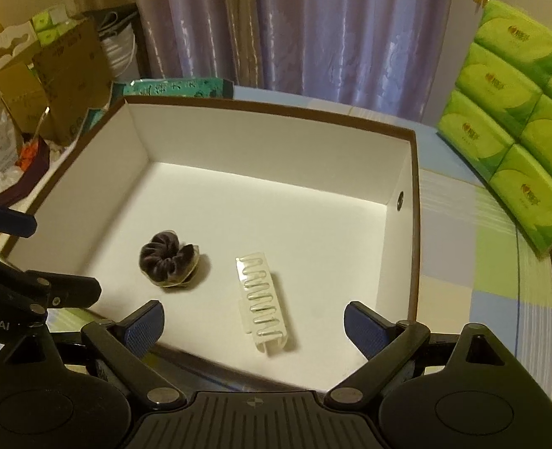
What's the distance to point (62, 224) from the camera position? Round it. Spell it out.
Twenty-eight centimetres.

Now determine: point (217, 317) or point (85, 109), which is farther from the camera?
Point (85, 109).

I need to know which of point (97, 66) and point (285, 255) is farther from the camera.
Point (97, 66).

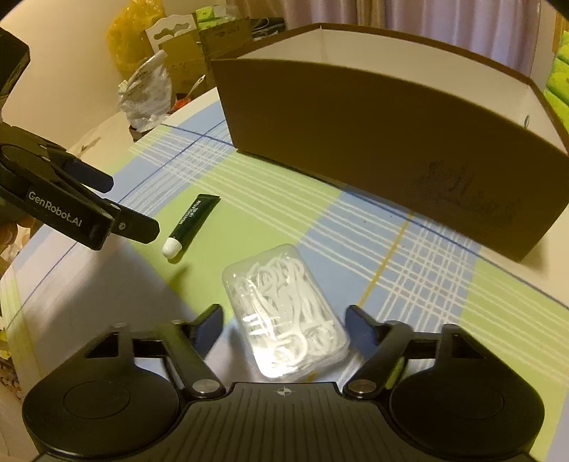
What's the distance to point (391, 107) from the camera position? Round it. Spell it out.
Sixteen centimetres.

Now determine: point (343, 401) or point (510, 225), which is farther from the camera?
Point (510, 225).

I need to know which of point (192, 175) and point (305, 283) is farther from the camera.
Point (192, 175).

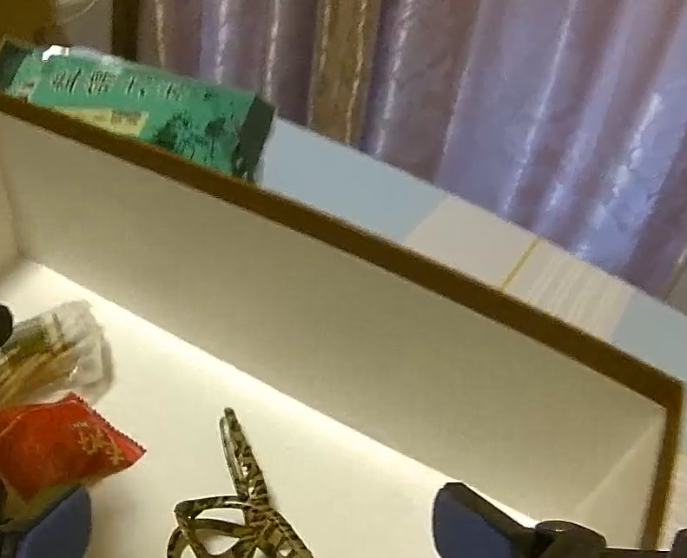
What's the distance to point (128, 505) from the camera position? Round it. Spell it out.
Twenty-six centimetres.

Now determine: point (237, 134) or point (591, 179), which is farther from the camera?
Point (591, 179).

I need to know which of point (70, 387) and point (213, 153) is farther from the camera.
Point (213, 153).

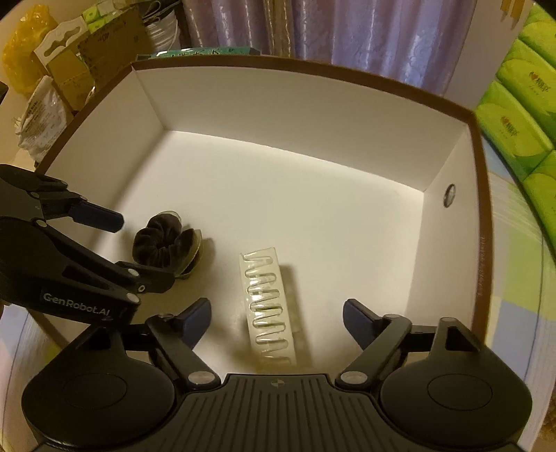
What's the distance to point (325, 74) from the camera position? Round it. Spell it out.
Seventeen centimetres.

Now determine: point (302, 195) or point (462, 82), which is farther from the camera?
Point (462, 82).

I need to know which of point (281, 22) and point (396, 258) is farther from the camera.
Point (281, 22).

